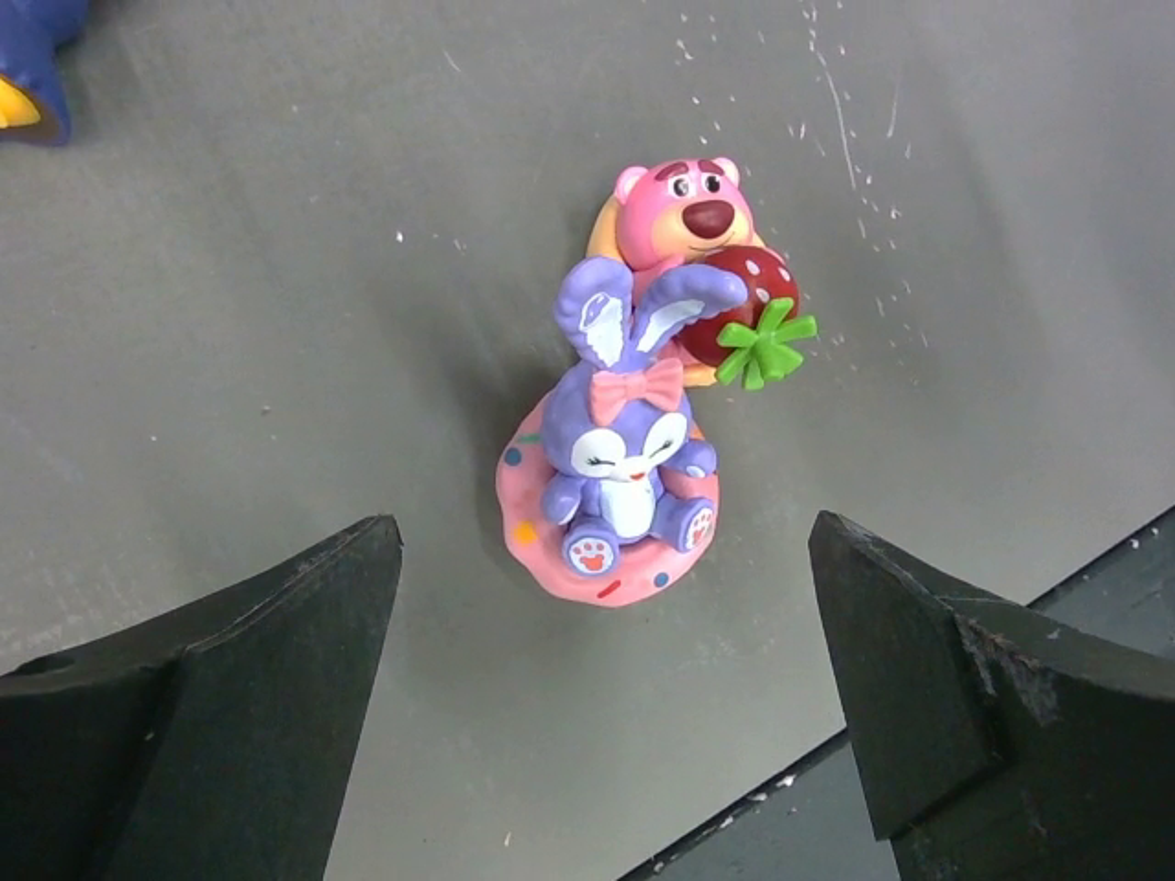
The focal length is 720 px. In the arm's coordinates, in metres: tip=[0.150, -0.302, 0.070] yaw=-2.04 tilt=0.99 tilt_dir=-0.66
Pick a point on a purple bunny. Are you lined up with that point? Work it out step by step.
Purple bunny: pixel (614, 430)
Where the gripper would land if lowered vertically: (572, 530)
Offset right in the picture ≈ 0.005 m
Offset up in the picture ≈ 0.023 m
Picture right, in the arm's axes = (cos(yaw), sin(yaw)) = (cos(-2.04), sin(-2.04)) = (-0.452, -0.892)
Picture up, in the arm's axes = (-sin(yaw), cos(yaw)) = (0.892, -0.452)
Move = offset right × picture right + offset up × picture up = 0.005 × (-0.452, -0.892) + 0.023 × (0.892, -0.452) = (0.018, -0.015) m
New position = tip + move = (0.150, -0.302) + (0.018, -0.015) = (0.168, -0.317) m
Length of the move = √(0.018² + (-0.015)²) = 0.023 m
Lined up (within 0.02 m)? 0.023 ≥ 0.02, so no
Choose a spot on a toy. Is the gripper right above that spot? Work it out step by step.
Toy: pixel (744, 340)
Where the gripper would land if lowered vertically: (572, 530)
Offset right in the picture ≈ 0.035 m
Offset up in the picture ≈ 0.044 m
Picture right, in the arm's axes = (cos(yaw), sin(yaw)) = (cos(-2.04), sin(-2.04)) = (-0.452, -0.892)
Picture up, in the arm's axes = (-sin(yaw), cos(yaw)) = (0.892, -0.452)
Move = offset right × picture right + offset up × picture up = 0.035 × (-0.452, -0.892) + 0.044 × (0.892, -0.452) = (0.023, -0.051) m
New position = tip + move = (0.150, -0.302) + (0.023, -0.051) = (0.173, -0.353) m
Length of the move = √(0.023² + (-0.051)²) = 0.056 m
Lined up (within 0.02 m)? 0.056 ≥ 0.02, so no
